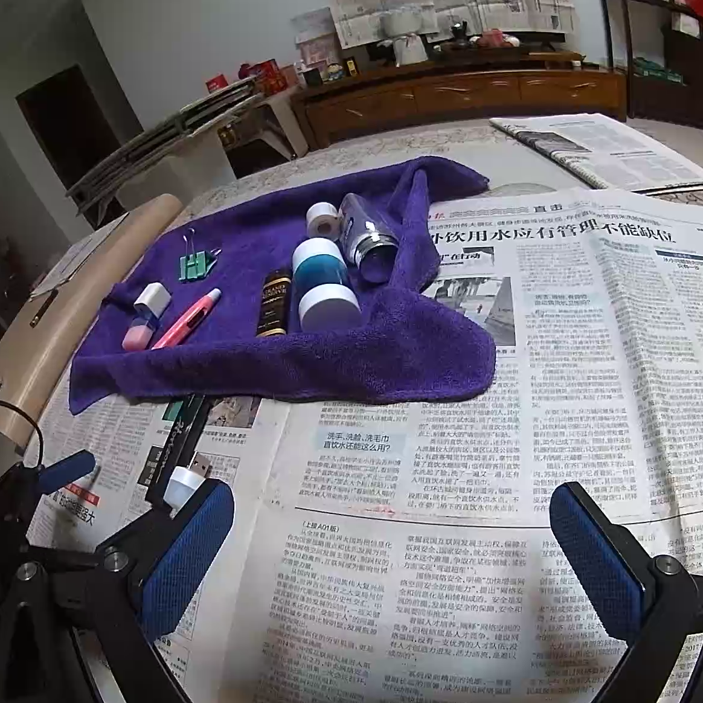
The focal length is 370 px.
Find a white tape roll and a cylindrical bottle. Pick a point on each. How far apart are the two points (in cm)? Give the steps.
White tape roll: pixel (322, 216), depth: about 28.0 cm
Cylindrical bottle: pixel (369, 243), depth: about 22.8 cm
Difference across the image: about 6.2 cm
Depth difference = 28.0 - 22.8 = 5.2 cm
Total distance = sqrt(difference across the image^2 + depth difference^2) = sqrt(6.2^2 + 5.2^2) = 8.1 cm
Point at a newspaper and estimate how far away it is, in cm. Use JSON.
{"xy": [389, 592], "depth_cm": 13.8}
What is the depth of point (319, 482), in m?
0.18
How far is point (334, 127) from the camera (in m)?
1.75
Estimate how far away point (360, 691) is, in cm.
11.3
